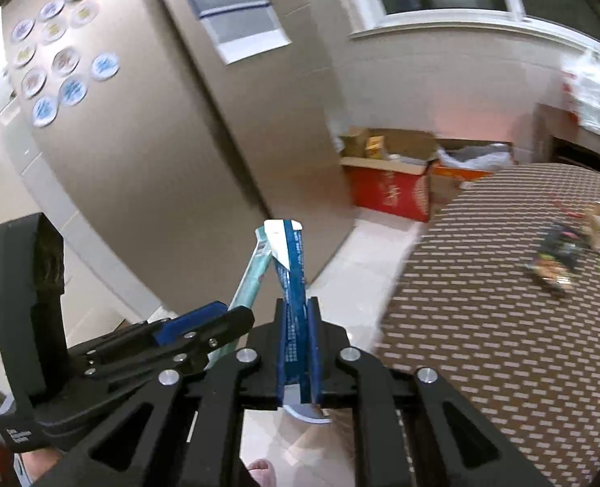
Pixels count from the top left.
Measure the straight-line distance from point [247, 363] to point [254, 219]. [cm] Reply in plain English.
It comes to 78cm.
Measure how far point [252, 447] and point [483, 380] are from each other. [cm] Reply in plain English.
~91cm
Where along the depth axis is point [254, 219], counting from the camera, in cm? Reply in plain English.
Close to 83cm.
If I'm looking through this camera, how far away is point [323, 388], in cm? Reply in plain English.
Approximately 6cm.
Please report the distance between the lens and point [247, 363]. [cm] Reply in plain English.
Somewhere near 7cm.
Is it the case that point [483, 380] is closer to the camera than point [252, 447]?
Yes.
Straight-line distance, point [323, 388] to point [100, 219], in cm? Reply in plain English.
It comes to 65cm.
What's the distance from my viewpoint to point [100, 219], in cm? Reply in plain English.
Depth: 47cm.
